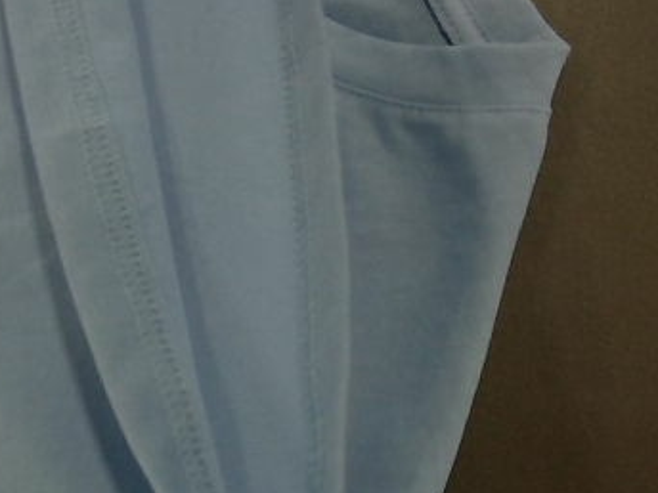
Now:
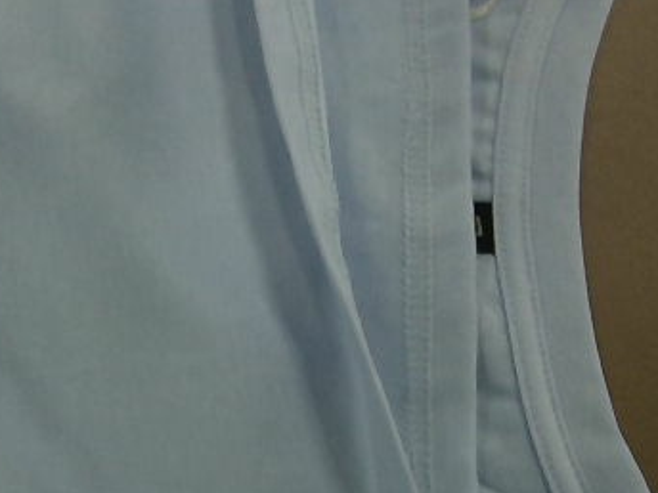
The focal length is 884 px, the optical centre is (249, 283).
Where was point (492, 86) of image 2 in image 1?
out of view
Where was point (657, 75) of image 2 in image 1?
out of view
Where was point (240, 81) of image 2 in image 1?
out of view
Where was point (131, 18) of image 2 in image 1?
out of view
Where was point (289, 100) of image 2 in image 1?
out of view
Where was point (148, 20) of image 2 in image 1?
out of view
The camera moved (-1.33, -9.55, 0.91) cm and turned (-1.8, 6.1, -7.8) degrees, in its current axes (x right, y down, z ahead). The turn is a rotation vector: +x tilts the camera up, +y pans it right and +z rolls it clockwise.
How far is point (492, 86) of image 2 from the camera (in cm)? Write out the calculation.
Same point in image 1: out of view, so can't triangulate
Depth by eye ≈ 26.3 cm
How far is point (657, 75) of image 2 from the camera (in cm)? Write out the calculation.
Same point in image 1: out of view, so can't triangulate
Depth by eye ≈ 26.6 cm
